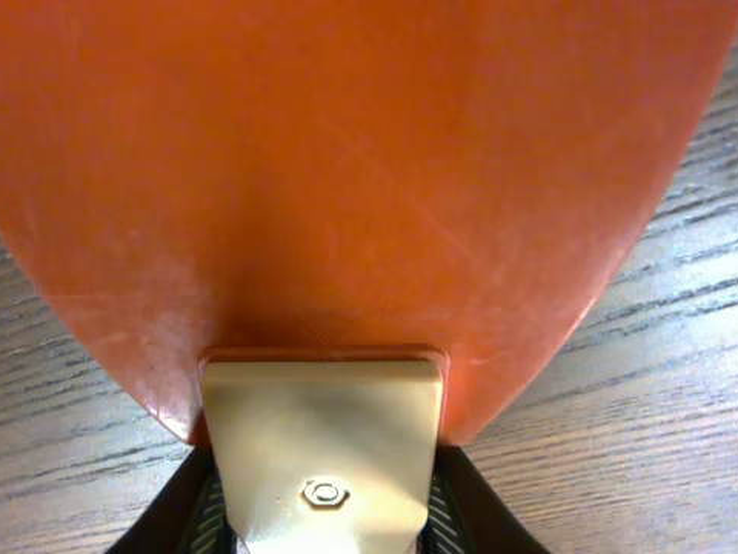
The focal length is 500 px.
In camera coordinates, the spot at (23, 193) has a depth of 64 mm.
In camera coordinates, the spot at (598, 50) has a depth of 61 mm.
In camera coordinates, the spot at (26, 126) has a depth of 60 mm.
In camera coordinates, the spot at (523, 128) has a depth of 63 mm.
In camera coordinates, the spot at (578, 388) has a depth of 94 mm.
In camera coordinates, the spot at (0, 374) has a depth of 88 mm.
